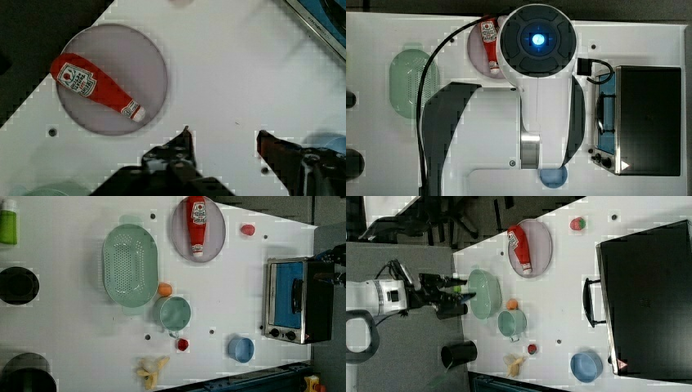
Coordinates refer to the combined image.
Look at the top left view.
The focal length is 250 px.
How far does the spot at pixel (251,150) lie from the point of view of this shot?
About 22.7 inches.
